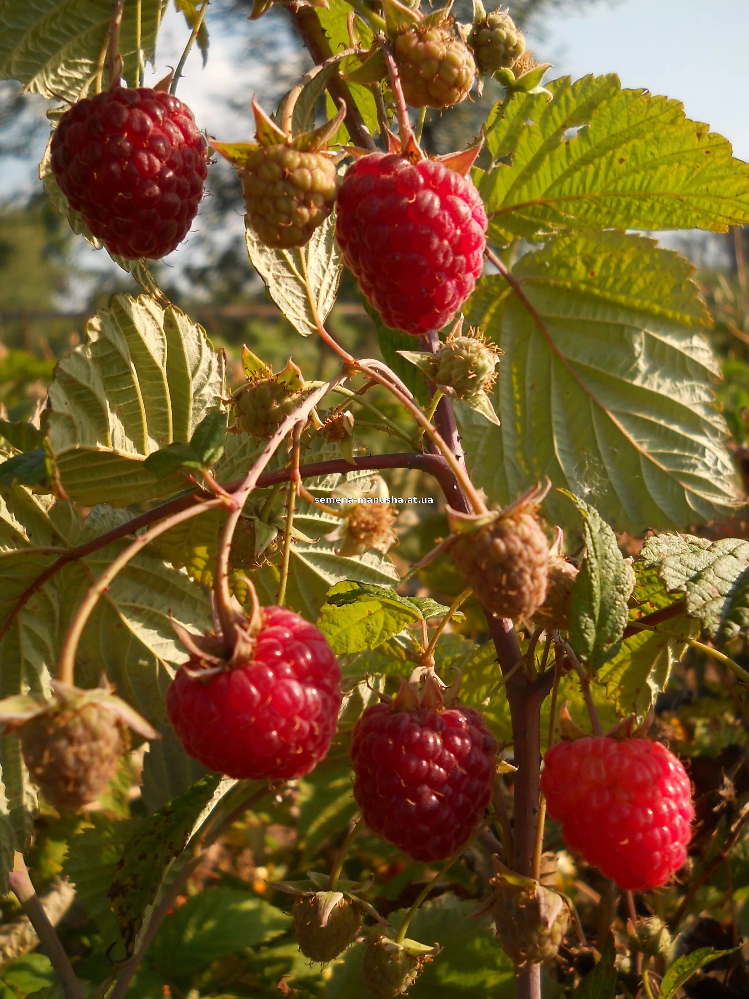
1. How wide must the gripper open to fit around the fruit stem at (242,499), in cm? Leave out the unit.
0.2
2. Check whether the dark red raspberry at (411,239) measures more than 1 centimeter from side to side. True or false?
True.
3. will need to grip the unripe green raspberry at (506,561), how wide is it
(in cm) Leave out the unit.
1.4
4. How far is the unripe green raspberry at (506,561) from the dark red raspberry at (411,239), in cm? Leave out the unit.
5.1
